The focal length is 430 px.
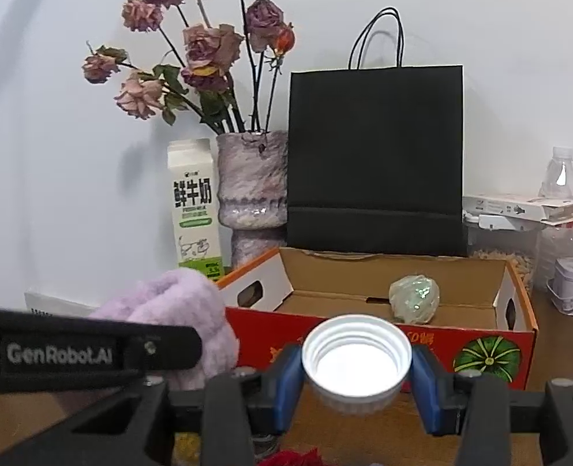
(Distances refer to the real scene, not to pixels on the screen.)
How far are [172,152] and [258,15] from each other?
251 millimetres

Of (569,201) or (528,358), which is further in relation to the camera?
(569,201)

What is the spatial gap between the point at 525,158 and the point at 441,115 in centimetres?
18.4

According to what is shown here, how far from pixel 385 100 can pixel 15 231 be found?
3.807 feet

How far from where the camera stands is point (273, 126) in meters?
0.743

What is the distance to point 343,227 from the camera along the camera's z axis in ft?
1.984

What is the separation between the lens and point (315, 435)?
0.310 metres

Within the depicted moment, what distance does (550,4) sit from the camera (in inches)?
19.98

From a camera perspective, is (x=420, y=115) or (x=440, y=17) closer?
(x=420, y=115)

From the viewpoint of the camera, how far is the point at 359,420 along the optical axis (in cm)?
32.3

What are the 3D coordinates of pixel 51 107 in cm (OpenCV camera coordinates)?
(-63.3, -32.9, 97.8)

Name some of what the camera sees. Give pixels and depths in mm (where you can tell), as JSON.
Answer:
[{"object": "red fabric flower", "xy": [292, 463]}, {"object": "white plastic lid", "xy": [356, 365], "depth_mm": 138}, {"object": "box", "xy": [471, 345], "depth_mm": 319}]

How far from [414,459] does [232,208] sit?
0.470 m

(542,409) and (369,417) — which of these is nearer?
(542,409)

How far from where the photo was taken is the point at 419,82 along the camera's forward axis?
20.50 inches

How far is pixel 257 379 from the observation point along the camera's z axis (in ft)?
0.344

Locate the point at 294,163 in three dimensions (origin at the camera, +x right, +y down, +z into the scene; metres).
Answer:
(0.011, -0.101, 0.620)

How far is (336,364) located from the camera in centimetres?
13.8
